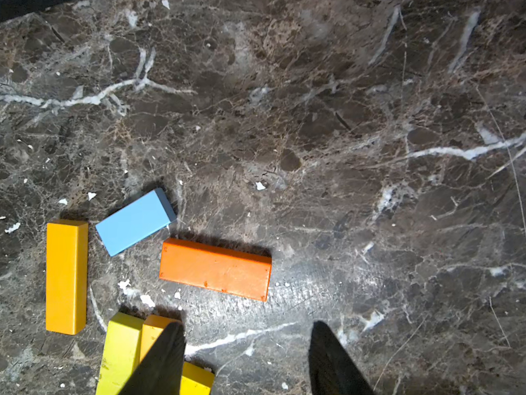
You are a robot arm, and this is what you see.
Width of the long yellow block near <67, 233> please. (in metres) Just the number.
Answer: 0.034
What's the z-distance of the long yellow block near <67, 233> from the camera (metres)? Just the number.
Answer: 0.232
Is the short light blue block near <149, 213> small enough across to fit a 0.01 metres opening?
Answer: No
If you measured the longest edge of the short light blue block near <149, 213> and of the long yellow block near <67, 233>, which would be greater?
Answer: long yellow block
How long is the orange block near <232, 272> physically (metres)? Just the number.
Answer: 0.089
Find the real distance, not the image one, between the orange block near <232, 272> and the long yellow block near <67, 233>. (in metres) Just the number.
Answer: 0.144
